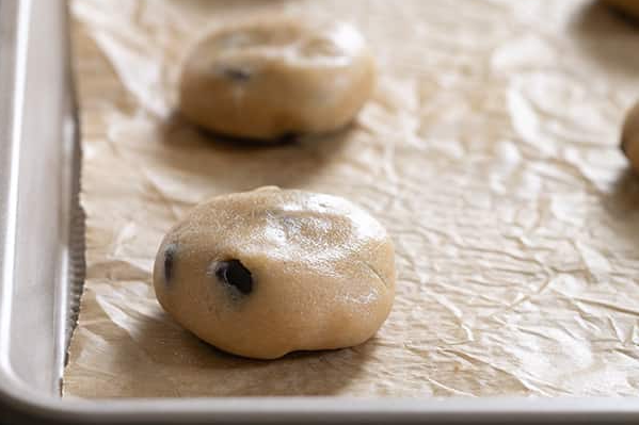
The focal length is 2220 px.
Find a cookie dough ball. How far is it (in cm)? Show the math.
Location: (277, 272)
Edges: (154, 272), (395, 276)
Apparent size = √((395 − 154)² + (276 − 272)²) = 241 px
Actual size ≈ 5.4 cm
Depth = focal length × actual size ÷ apparent size = 2220 × 5.4 ÷ 241 = 49.7 cm
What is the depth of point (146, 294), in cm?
51.8
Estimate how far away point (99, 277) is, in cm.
52.1
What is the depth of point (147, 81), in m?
0.598
